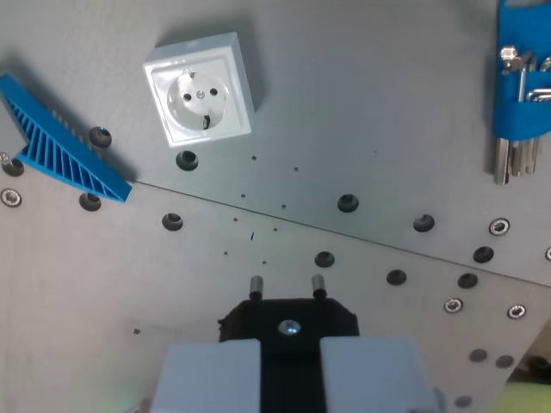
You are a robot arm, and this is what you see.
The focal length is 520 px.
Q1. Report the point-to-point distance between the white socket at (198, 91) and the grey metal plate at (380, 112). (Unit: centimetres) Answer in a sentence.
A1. The straight-line distance between the white socket at (198, 91) and the grey metal plate at (380, 112) is 14.1 centimeters.

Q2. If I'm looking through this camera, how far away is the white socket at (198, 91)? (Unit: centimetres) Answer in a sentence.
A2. The white socket at (198, 91) appears at a camera distance of 36.9 centimeters.

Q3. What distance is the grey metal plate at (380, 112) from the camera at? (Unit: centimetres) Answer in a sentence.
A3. The grey metal plate at (380, 112) appears at a camera distance of 41.0 centimeters.

